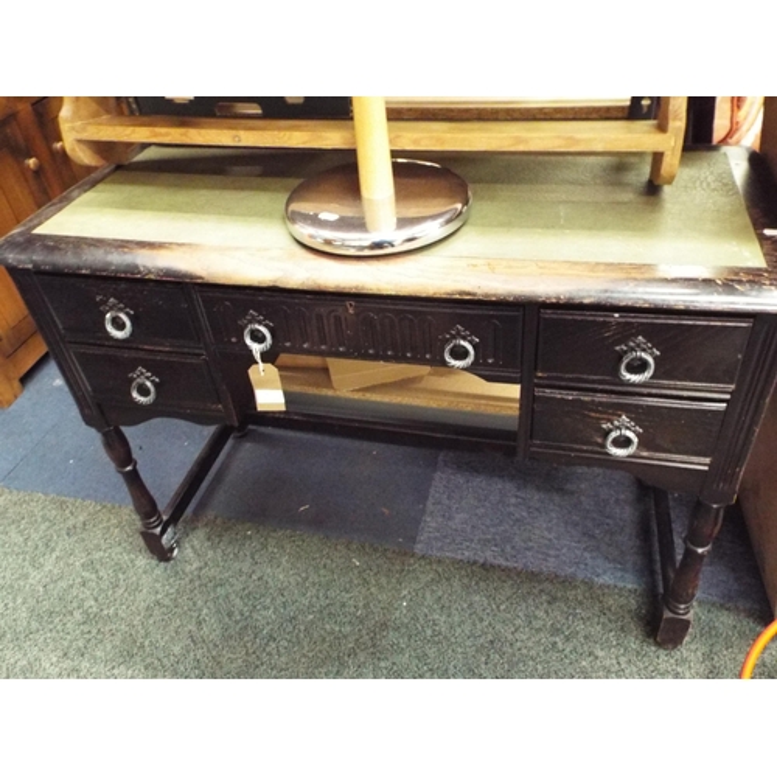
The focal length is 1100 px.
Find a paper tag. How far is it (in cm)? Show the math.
Pixel: (266, 387)
Opposite edges: (258, 364), (275, 411)
Span in pixels = sqrt((275 - 258)**2 + (411 - 364)**2) = 50 px
Real span ~ 9.2 cm
Depth = focal length * real span / span in pixels = 1100 * 9.2 / 50 = 202.4 cm
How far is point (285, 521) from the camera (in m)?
2.58
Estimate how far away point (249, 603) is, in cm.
240.1
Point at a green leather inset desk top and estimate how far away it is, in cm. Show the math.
Pixel: (494, 218)
Opposite edges: (34, 230), (743, 212)
Span in pixels = sqrt((743 - 34)**2 + (230 - 212)**2) = 709 px
Real span ~ 122.9 cm
Depth = focal length * real span / span in pixels = 1100 * 122.9 / 709 = 190.7 cm
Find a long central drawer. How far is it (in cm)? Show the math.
Pixel: (370, 330)
Opposite edges: (205, 314), (519, 342)
Span in pixels = sqrt((519 - 205)**2 + (342 - 314)**2) = 315 px
Real span ~ 53.1 cm
Depth = focal length * real span / span in pixels = 1100 * 53.1 / 315 = 185.4 cm
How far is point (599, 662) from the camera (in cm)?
221.2
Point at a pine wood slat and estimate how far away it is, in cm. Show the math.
Pixel: (397, 135)
Opposite edges: (70, 131), (672, 135)
Span in pixels = sqrt((672 - 70)**2 + (135 - 131)**2) = 602 px
Real span ~ 101.9 cm
Depth = focal length * real span / span in pixels = 1100 * 101.9 / 602 = 186.2 cm
